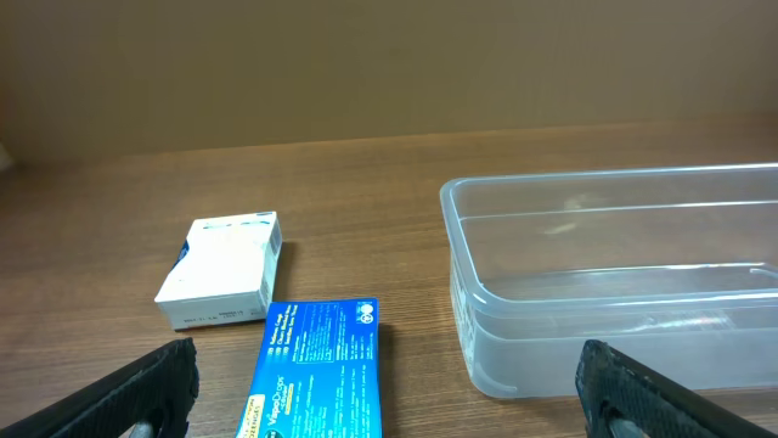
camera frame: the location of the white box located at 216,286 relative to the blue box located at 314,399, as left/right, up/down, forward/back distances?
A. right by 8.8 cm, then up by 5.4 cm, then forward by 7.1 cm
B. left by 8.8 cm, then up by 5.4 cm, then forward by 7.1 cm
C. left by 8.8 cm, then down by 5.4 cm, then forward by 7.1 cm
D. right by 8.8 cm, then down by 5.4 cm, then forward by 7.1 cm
B
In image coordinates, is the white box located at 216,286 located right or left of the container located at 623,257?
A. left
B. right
A
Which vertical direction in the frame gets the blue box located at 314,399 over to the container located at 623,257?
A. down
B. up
B
